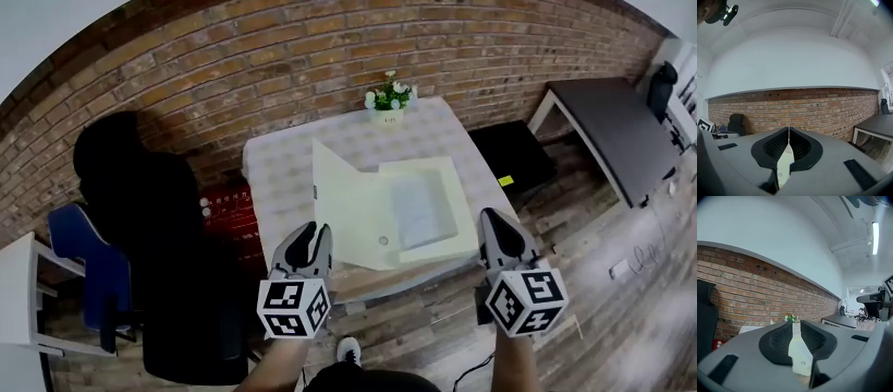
Let me know the depth of pixel (772, 100). Give it in inches. Answer: 29.6
Range to pixel (794, 65) in inches? Answer: 26.8
What depth does the camera see pixel (841, 82) at in inches? Answer: 27.0
Kindly provide the distance between pixel (794, 65) and pixel (739, 88). Give it in inches. Answer: 32.6
What depth does the camera see pixel (801, 64) at in inches? Answer: 27.0
